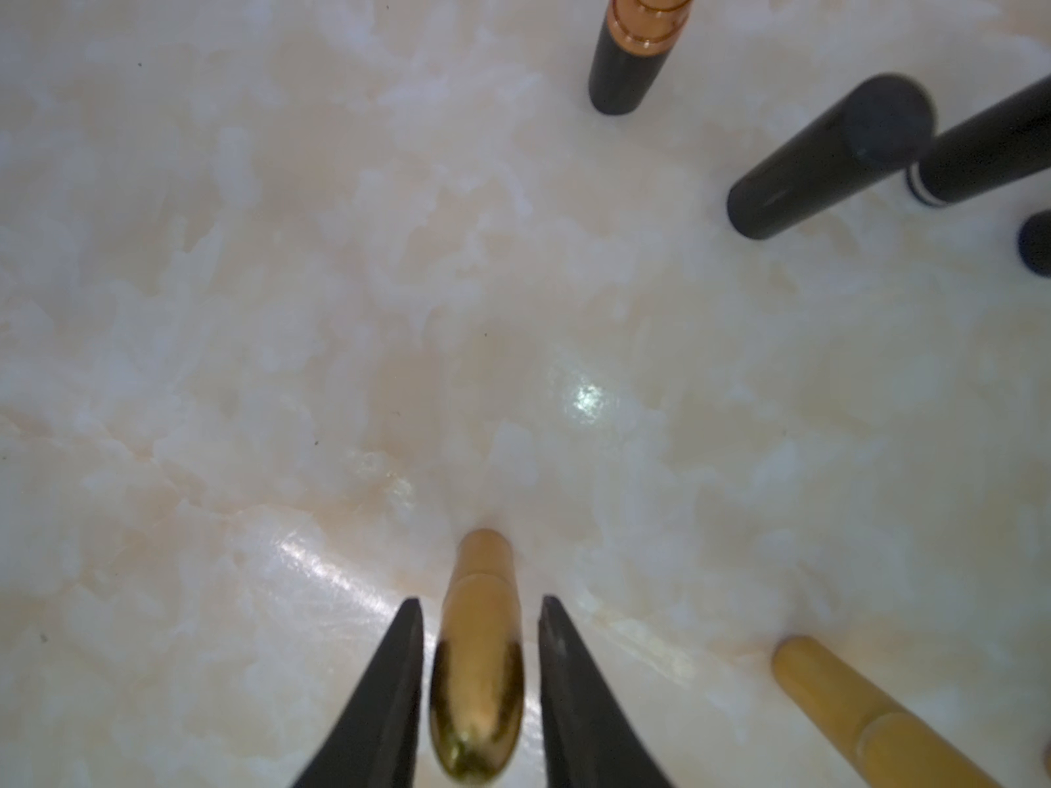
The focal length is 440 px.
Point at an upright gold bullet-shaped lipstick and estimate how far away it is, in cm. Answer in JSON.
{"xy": [478, 682], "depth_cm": 7.8}
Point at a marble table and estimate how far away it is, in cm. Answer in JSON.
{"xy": [170, 306], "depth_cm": 14.3}
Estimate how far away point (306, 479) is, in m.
0.141
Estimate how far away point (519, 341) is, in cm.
14.0
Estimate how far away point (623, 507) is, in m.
0.138
